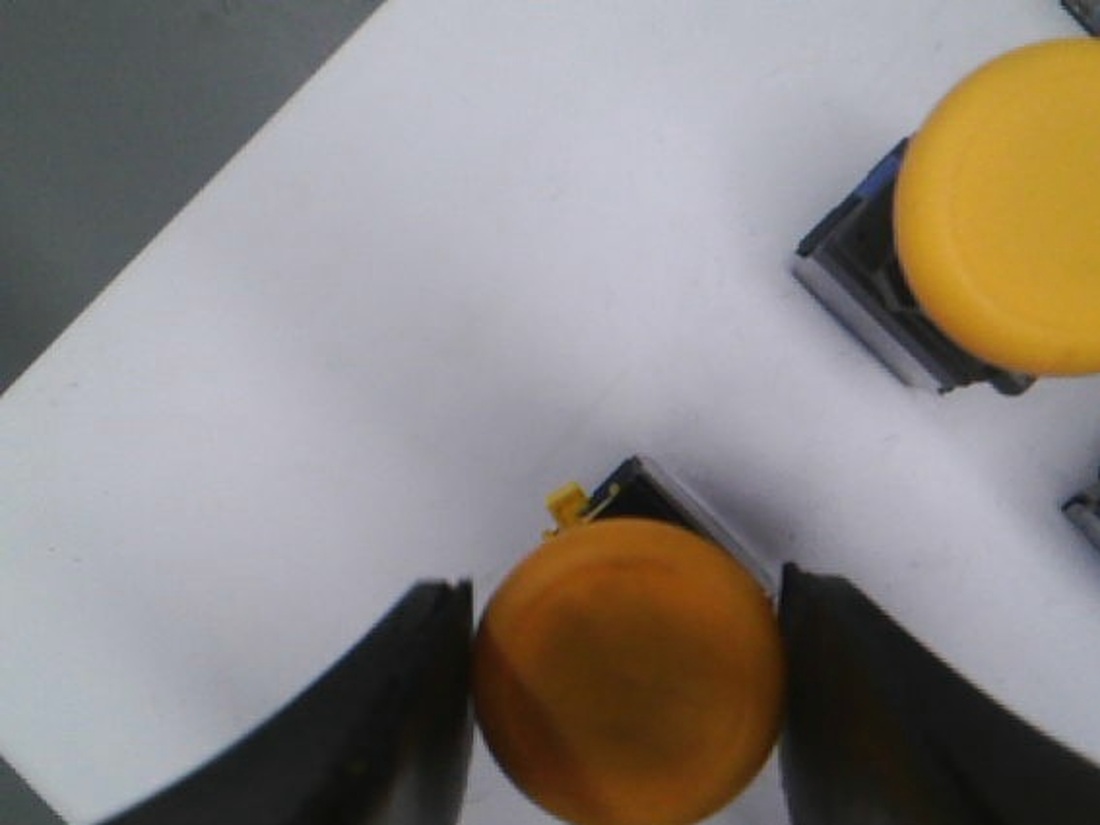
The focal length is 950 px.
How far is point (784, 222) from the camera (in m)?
0.18
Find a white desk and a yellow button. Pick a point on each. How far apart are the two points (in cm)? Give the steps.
White desk: pixel (388, 350), depth ≈ 18.8 cm
Yellow button: pixel (625, 672), depth ≈ 11.2 cm
Offset across the image ≈ 6.4 cm
Depth offset = 18.8 - 11.2 = 7.6 cm
Straight-line distance = √(offset across the image² + depth offset²) = √(6.4² + 7.6²) = 9.9 cm
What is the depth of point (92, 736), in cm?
19.2
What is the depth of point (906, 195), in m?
0.11
